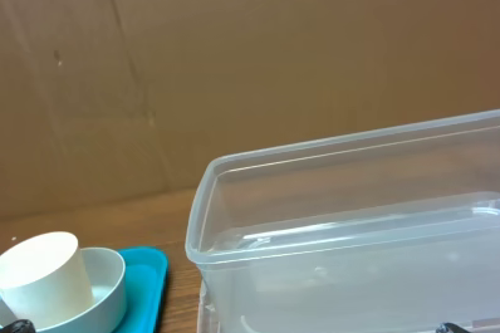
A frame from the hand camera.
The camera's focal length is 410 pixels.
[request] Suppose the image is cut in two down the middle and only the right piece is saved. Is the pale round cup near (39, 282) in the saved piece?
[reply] no
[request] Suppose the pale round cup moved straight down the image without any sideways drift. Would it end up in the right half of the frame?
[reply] no
